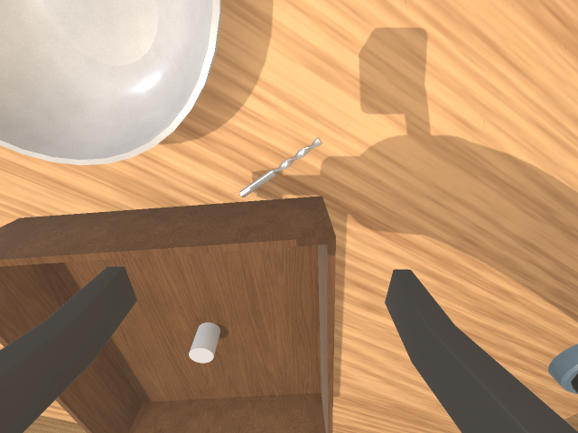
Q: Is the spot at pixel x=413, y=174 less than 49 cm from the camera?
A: yes
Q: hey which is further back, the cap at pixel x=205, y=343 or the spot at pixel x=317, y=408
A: the spot at pixel x=317, y=408
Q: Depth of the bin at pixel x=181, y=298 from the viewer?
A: roughly 25.9 cm
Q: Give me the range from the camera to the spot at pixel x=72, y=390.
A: roughly 24.8 cm
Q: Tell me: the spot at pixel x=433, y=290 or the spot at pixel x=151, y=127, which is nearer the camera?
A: the spot at pixel x=151, y=127
